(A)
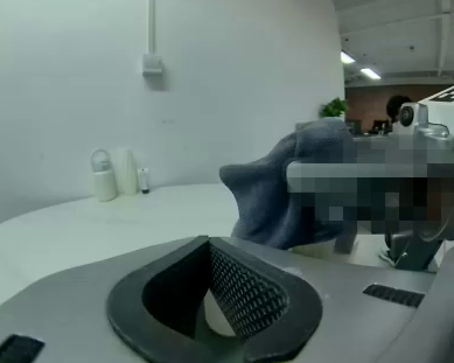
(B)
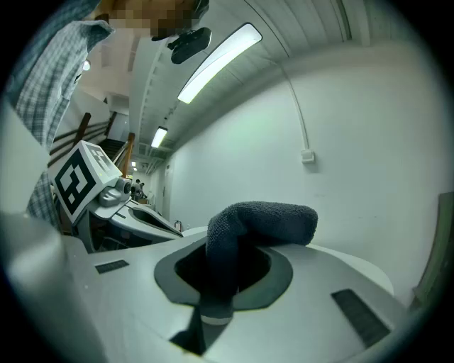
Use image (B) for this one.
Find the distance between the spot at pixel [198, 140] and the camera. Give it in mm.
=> 1959
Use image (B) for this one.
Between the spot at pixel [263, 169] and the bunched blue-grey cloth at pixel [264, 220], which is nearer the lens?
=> bunched blue-grey cloth at pixel [264, 220]
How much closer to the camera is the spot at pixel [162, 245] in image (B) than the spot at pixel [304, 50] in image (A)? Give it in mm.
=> 1029
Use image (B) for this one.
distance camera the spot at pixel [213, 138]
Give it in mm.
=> 1574
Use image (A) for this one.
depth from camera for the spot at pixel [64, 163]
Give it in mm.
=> 568
